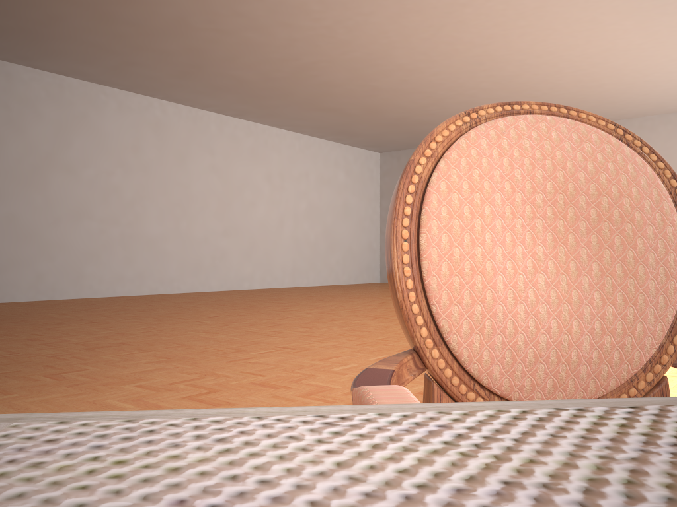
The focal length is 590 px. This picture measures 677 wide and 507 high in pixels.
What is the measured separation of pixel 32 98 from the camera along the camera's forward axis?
1004 centimetres

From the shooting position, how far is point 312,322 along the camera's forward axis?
6702 millimetres

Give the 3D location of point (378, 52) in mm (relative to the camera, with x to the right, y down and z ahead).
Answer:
(633, -3299, 9278)

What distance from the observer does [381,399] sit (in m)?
0.43

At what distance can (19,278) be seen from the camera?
9.89m

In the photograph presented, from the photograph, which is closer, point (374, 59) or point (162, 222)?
point (374, 59)

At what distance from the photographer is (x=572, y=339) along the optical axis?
67 cm

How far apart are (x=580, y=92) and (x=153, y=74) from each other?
8.11 metres

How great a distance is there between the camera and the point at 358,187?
17.2m

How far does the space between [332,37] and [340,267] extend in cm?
869

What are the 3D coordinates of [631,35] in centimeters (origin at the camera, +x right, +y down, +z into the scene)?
(428, -329, 856)

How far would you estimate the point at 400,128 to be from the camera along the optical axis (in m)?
14.7

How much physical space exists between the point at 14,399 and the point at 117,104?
30.9ft

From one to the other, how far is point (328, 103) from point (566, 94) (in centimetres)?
479

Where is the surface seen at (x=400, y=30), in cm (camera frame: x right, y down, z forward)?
(88, -329, 836)

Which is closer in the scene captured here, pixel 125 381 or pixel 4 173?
pixel 125 381

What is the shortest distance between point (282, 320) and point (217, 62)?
509cm

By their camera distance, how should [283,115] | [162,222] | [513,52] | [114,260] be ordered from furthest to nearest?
[283,115] → [162,222] → [114,260] → [513,52]

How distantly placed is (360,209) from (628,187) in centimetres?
1668

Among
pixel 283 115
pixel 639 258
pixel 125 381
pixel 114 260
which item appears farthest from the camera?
pixel 283 115

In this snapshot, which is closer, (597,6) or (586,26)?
(597,6)

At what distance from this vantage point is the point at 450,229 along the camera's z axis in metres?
0.67

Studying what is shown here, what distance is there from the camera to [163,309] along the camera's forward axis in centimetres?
834
